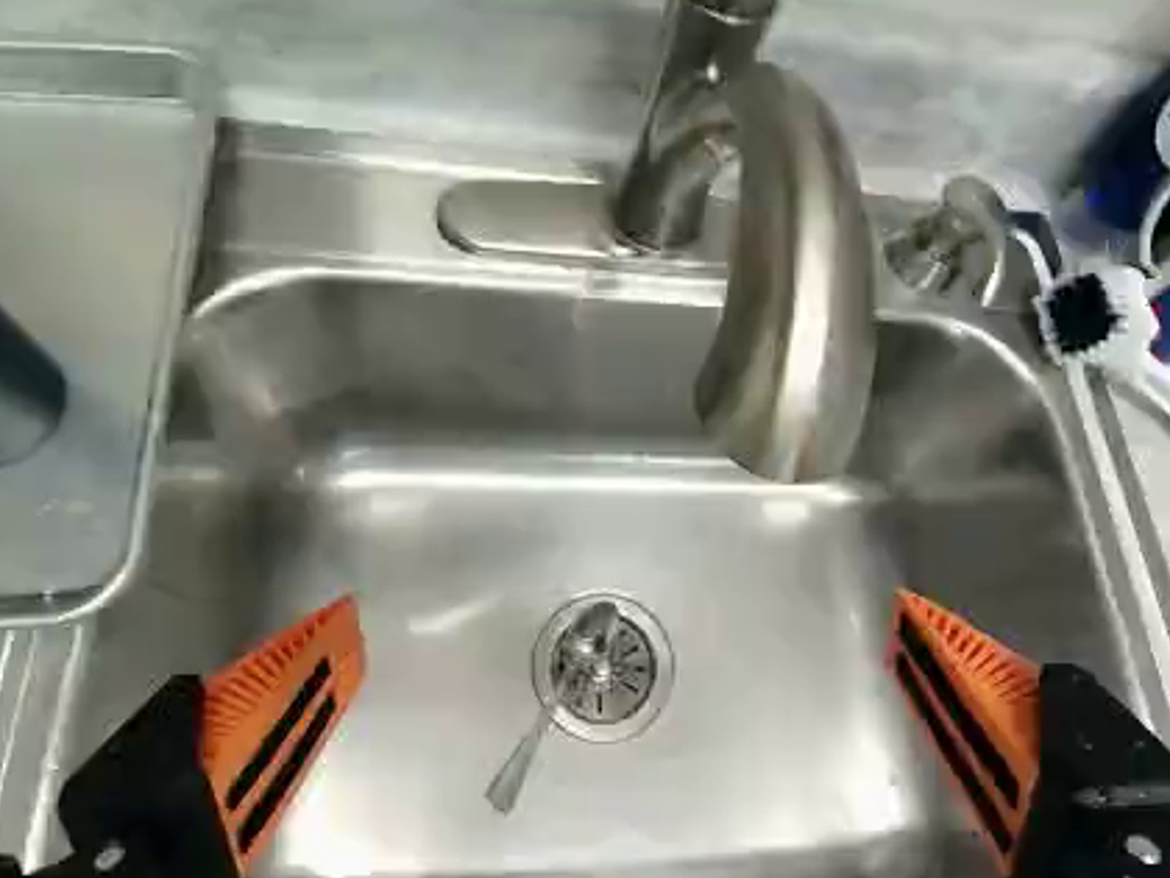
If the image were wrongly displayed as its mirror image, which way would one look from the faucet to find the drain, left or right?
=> Right.
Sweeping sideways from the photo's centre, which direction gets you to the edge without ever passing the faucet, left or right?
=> Left.
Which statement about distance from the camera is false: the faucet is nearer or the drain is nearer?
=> The drain is nearer.
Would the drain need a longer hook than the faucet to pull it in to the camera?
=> Yes.
